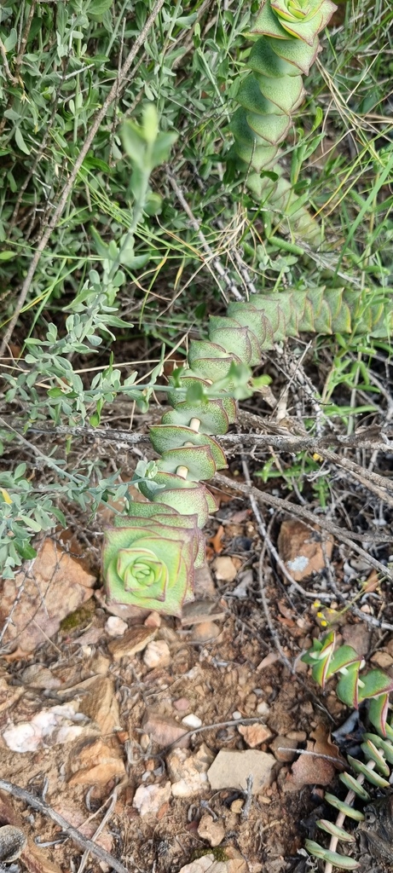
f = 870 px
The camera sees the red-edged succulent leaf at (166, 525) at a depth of 0.328 m.
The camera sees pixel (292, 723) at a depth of 0.488 m.
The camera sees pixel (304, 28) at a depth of 0.363 m.
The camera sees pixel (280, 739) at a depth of 0.482 m.
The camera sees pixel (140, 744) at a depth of 0.474 m.
